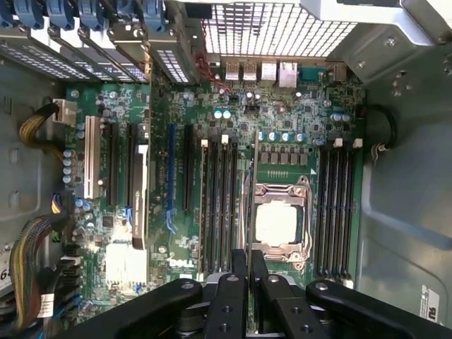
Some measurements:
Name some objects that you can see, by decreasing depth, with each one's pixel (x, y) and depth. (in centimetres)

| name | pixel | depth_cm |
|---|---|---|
| black RAM slot | [223, 234] | 29.9 |
| black RAM slot | [319, 246] | 29.7 |
| black RAM slot | [214, 189] | 29.6 |
| black RAM slot | [233, 169] | 29.5 |
| black RAM slot | [205, 207] | 29.4 |
| black RAM slot | [341, 181] | 29.3 |
| black RAM slot | [188, 150] | 29.3 |
| black RAM slot | [331, 173] | 29.3 |
| black RAM slot | [350, 155] | 29.2 |
| black RAM slot | [131, 129] | 29.0 |
| black RAM slot | [112, 129] | 28.8 |
| green motherboard | [166, 180] | 28.0 |
| red wire | [203, 66] | 27.2 |
| black cable | [392, 141] | 24.8 |
| blue plastic latch | [154, 20] | 17.5 |
| blue plastic latch | [61, 13] | 17.2 |
| blue plastic latch | [90, 11] | 17.1 |

